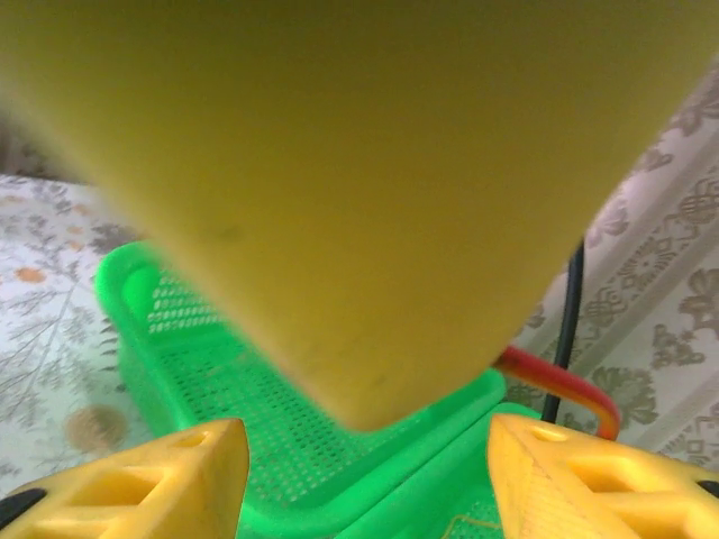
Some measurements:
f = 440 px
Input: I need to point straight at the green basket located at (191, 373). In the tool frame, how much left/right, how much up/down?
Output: You'd move 15.4 cm left and 18.1 cm down.
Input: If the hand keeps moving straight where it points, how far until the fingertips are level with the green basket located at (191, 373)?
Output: 25.0 cm from the fingertips.
